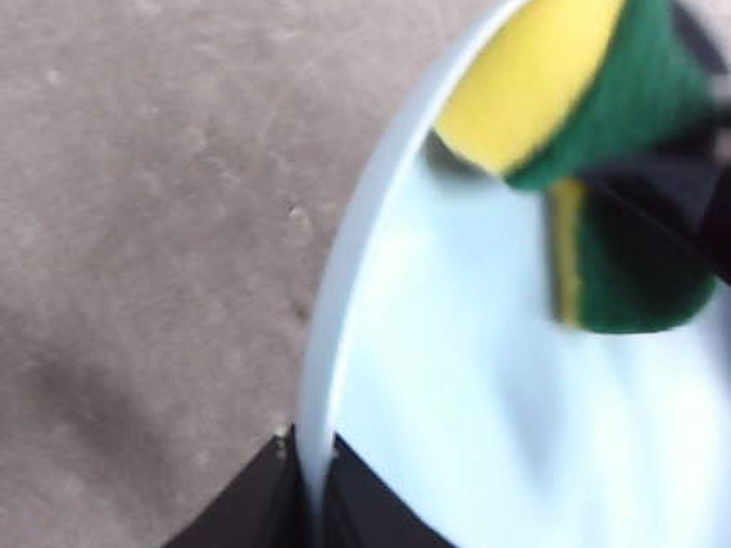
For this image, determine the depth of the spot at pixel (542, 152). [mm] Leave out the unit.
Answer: 173
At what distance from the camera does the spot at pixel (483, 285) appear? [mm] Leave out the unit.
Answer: 176
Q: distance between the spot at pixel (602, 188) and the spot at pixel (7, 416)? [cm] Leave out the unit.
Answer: 22.5
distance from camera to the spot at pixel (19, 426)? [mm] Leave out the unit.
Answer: 284
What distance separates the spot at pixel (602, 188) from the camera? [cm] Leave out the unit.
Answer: 19.7
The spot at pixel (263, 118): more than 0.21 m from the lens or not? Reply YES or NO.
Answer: YES
